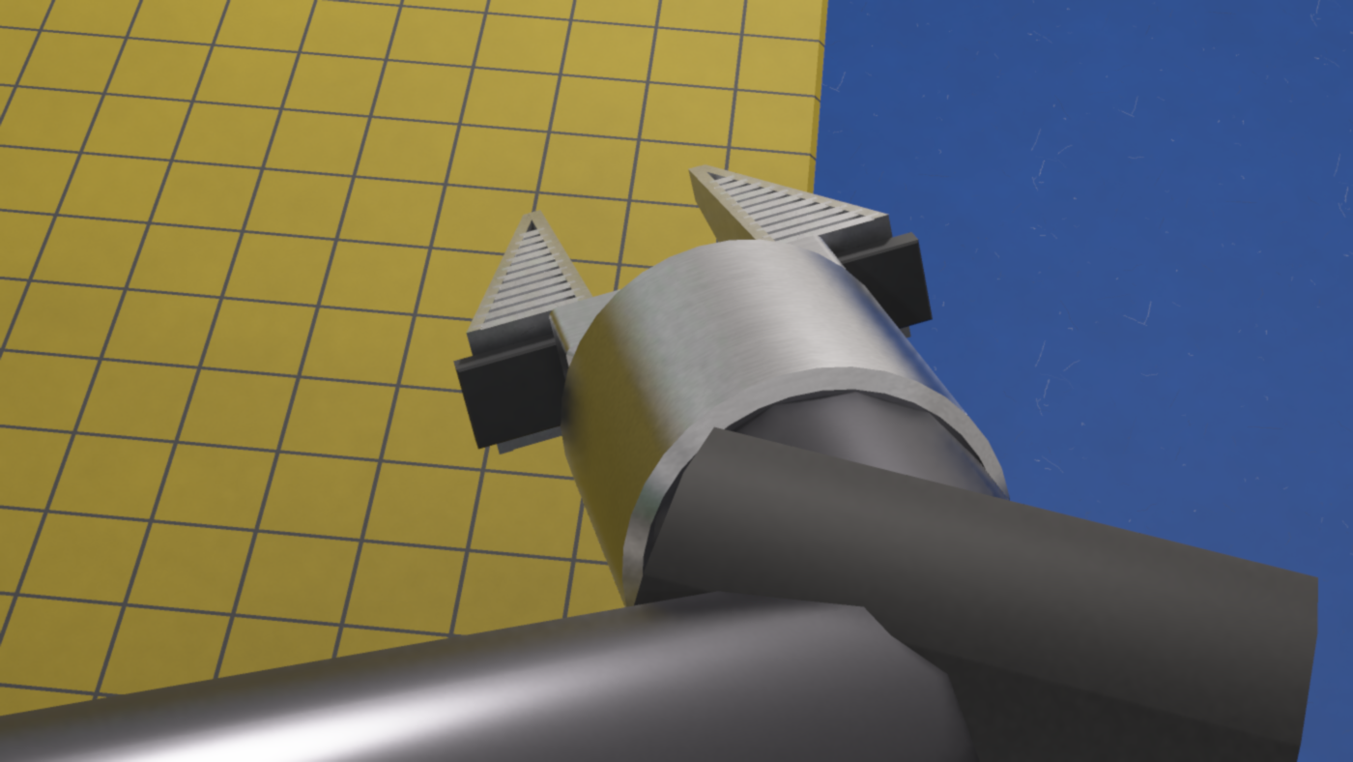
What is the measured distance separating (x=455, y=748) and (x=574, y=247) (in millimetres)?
446

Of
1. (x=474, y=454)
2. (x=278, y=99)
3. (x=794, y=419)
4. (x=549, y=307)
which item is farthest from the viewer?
(x=278, y=99)

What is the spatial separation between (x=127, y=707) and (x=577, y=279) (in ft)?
0.900

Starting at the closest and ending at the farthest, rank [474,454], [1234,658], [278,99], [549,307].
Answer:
[1234,658] → [549,307] → [474,454] → [278,99]

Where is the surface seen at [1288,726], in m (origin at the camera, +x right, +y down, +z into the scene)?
(0.082, 0.046, 0.319)

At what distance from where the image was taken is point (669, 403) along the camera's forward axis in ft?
1.391

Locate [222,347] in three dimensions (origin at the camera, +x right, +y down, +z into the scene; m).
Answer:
(-0.130, -0.010, 0.679)

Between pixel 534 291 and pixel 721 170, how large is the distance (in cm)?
8.4

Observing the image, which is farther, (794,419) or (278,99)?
(278,99)

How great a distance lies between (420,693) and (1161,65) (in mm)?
1716

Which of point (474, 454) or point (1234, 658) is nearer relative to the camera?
point (1234, 658)

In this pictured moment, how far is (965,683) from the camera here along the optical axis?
32.4 cm

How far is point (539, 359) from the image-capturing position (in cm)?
51.2

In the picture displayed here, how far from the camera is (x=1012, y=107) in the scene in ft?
6.153

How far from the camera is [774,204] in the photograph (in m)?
0.553

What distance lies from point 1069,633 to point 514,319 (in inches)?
8.33

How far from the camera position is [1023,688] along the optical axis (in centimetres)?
32.3

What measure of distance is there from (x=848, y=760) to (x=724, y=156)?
0.452 meters

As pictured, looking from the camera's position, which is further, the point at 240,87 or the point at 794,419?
the point at 240,87

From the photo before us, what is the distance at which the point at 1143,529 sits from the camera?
1583 millimetres

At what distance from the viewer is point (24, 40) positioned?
2.526 ft

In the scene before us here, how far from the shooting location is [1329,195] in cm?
181.7

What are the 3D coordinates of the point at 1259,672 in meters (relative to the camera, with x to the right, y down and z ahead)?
(0.080, 0.040, 0.325)
